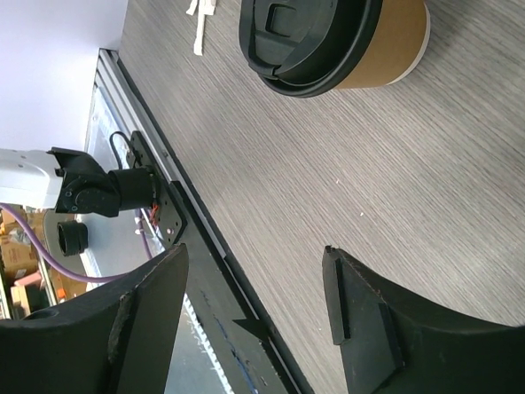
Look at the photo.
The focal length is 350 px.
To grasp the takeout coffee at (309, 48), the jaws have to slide right.
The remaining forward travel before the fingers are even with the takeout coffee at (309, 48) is 3 in.
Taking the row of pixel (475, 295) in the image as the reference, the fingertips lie above it.
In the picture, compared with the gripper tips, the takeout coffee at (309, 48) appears higher.
